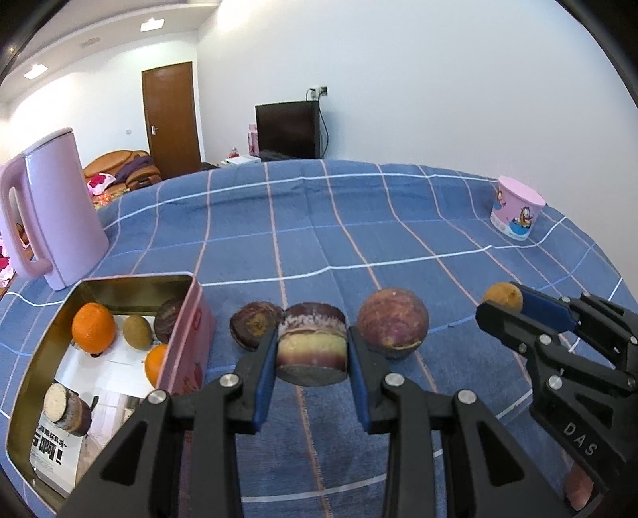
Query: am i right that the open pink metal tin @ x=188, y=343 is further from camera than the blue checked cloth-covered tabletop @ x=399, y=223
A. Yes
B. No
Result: B. No
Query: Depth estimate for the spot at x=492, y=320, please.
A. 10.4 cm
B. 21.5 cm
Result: A. 10.4 cm
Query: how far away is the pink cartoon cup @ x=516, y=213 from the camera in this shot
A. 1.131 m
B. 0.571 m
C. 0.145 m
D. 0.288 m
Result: D. 0.288 m
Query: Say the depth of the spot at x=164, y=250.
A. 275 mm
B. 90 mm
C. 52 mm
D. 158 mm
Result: A. 275 mm
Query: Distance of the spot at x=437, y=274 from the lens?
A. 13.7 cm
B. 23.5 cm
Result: B. 23.5 cm
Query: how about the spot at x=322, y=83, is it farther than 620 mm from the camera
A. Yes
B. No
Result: A. Yes
